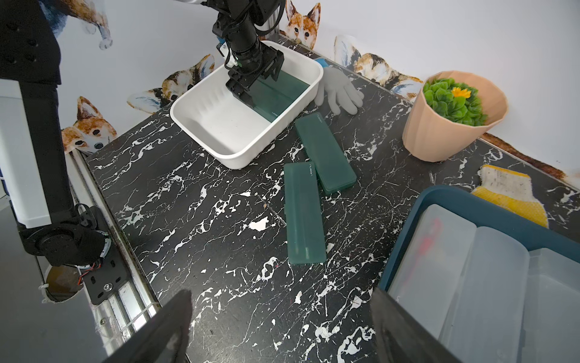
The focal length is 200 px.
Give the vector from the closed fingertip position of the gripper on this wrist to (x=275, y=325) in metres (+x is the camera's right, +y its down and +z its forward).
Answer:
(-0.011, 0.170, 0.244)

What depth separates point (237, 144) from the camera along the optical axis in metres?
0.517

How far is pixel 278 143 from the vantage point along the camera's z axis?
1.672 feet

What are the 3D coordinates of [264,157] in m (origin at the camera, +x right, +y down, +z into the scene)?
(-0.042, -0.060, 0.494)

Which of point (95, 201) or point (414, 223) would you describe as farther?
point (95, 201)

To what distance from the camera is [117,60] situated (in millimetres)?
513

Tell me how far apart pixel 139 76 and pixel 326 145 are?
1.793ft

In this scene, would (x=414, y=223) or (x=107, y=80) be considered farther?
(x=107, y=80)

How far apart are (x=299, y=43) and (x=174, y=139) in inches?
20.93

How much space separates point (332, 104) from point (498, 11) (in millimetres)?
321

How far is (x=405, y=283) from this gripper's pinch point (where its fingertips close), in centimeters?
29.2

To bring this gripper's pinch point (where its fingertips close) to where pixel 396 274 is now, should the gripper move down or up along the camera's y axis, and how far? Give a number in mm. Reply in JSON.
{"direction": "down", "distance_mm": 79}

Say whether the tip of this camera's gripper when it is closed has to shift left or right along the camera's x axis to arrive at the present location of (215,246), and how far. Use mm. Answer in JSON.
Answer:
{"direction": "left", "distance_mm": 132}

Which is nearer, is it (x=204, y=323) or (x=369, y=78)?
(x=204, y=323)

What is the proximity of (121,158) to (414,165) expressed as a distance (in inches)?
28.23

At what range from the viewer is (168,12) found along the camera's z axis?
0.530 meters

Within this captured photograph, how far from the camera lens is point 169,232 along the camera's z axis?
42.8cm

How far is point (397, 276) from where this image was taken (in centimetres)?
30.8

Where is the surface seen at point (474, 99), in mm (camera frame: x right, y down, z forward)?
(341, -138, 358)

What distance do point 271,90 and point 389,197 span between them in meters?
0.387

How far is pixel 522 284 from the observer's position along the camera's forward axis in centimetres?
29.3

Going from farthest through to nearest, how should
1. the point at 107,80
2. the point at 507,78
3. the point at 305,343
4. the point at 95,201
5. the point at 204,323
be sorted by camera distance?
the point at 107,80 > the point at 95,201 > the point at 507,78 > the point at 204,323 > the point at 305,343

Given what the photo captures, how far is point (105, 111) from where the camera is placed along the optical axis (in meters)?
0.559

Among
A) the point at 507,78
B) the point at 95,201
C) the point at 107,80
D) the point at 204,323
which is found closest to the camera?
the point at 204,323

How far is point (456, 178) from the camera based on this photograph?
1.405 ft

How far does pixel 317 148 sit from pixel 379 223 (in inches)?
7.73

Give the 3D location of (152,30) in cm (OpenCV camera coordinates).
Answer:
(-33.6, -37.2, 52.7)
